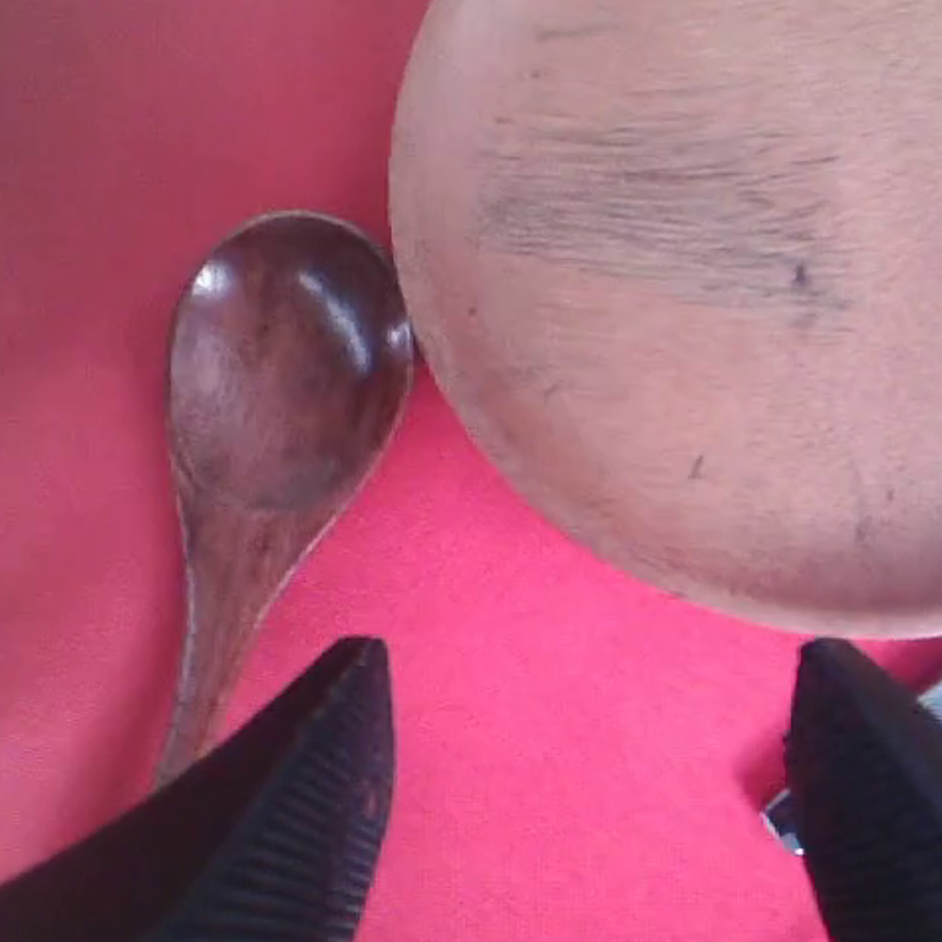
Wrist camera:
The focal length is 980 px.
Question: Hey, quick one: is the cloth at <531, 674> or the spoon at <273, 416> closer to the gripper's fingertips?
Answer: The cloth.

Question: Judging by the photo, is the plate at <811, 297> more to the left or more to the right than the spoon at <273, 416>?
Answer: Right.

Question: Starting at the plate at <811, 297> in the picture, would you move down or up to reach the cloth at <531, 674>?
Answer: Down.

